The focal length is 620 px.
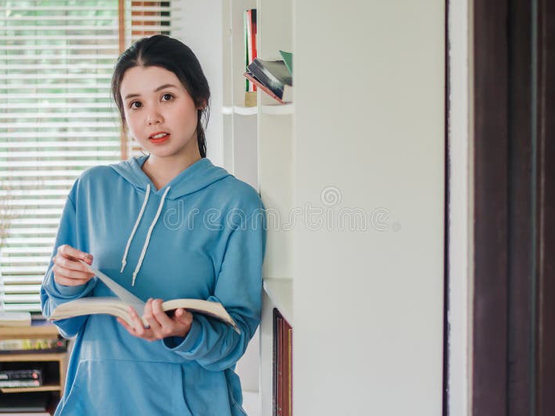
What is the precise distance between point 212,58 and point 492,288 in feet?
6.53

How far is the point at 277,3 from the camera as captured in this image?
127cm

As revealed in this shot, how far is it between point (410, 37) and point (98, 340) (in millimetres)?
763

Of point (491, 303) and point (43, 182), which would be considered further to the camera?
point (43, 182)

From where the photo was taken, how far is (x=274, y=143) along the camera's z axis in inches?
51.1

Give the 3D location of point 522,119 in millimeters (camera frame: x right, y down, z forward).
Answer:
(340, -122, 864)

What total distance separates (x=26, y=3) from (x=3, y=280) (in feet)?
3.86

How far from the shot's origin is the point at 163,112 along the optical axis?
118cm

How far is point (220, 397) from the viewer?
3.81 ft

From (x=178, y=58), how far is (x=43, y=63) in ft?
5.59

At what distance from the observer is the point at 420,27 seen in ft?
3.24

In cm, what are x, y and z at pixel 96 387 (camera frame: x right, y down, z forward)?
(-33, 32, 113)

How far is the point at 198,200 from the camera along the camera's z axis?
46.7 inches

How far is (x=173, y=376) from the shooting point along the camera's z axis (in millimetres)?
1127

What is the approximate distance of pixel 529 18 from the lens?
848mm

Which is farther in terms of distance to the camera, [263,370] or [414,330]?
[263,370]

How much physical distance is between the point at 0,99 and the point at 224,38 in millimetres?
1366

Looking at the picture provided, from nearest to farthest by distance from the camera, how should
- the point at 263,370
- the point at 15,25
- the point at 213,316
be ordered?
1. the point at 213,316
2. the point at 263,370
3. the point at 15,25

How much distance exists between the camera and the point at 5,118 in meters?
2.70

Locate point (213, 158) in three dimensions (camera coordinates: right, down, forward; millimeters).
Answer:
(-262, -203, 2582)

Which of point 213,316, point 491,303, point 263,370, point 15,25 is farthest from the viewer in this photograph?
point 15,25

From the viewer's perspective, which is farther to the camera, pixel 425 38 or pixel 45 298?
pixel 45 298

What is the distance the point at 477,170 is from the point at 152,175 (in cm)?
65
